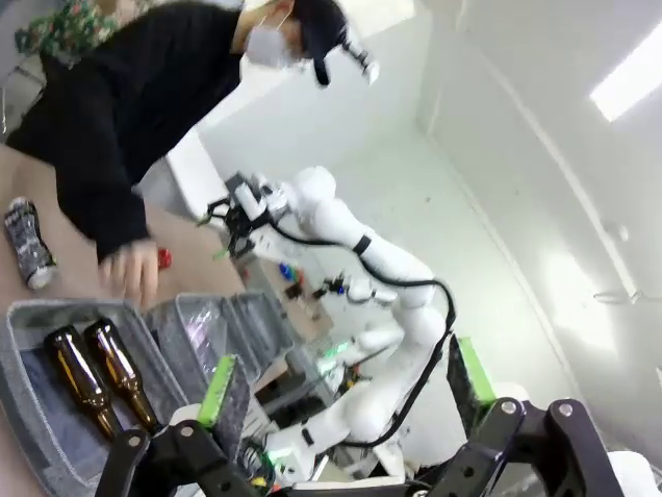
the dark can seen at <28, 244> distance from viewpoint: 0.43 m
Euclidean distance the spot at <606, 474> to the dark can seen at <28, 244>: 0.63 m
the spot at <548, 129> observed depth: 1.95 m
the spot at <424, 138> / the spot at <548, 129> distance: 1.91 m
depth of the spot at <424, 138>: 3.78 m
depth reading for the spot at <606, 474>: 0.06 m
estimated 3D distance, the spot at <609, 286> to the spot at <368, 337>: 1.81 m
